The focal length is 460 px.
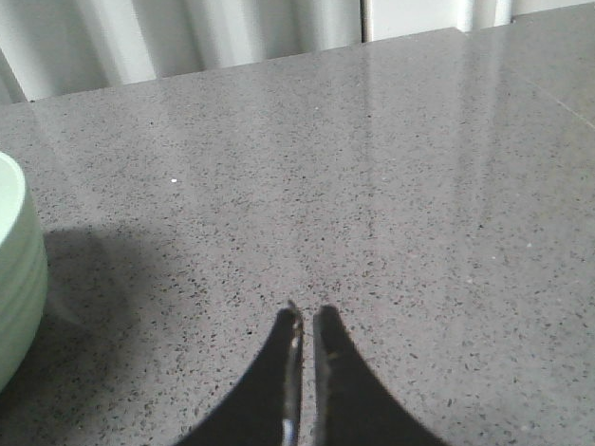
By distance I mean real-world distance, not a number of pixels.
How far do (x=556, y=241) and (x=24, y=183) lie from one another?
0.973 feet

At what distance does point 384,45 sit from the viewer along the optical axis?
58.0cm

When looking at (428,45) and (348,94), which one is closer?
(348,94)

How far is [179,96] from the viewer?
0.534 metres

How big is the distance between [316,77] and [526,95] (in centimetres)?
22.0

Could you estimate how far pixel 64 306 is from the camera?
29.5cm

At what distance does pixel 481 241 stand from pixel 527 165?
96mm

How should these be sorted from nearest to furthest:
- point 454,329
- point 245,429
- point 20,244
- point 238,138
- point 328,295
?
point 245,429 < point 20,244 < point 454,329 < point 328,295 < point 238,138

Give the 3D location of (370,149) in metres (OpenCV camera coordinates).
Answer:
(0.062, -0.063, 0.394)

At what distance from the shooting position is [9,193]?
0.255 metres

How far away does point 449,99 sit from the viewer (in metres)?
0.447

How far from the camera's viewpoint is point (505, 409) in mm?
209

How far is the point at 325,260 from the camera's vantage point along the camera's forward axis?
0.297m

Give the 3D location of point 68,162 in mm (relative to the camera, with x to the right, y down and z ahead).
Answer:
(-215, -57, 441)

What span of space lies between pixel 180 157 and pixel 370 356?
266mm

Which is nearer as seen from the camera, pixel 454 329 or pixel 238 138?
pixel 454 329

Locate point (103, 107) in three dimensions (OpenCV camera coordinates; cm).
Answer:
(-22.2, -13.2, 53.5)

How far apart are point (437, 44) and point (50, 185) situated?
45.3 centimetres

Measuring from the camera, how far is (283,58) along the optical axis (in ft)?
1.938

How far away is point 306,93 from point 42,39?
1.071 ft

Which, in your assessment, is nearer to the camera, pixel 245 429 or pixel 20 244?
pixel 245 429

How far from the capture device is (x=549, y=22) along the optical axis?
56.8 cm

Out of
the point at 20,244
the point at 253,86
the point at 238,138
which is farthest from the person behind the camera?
the point at 253,86
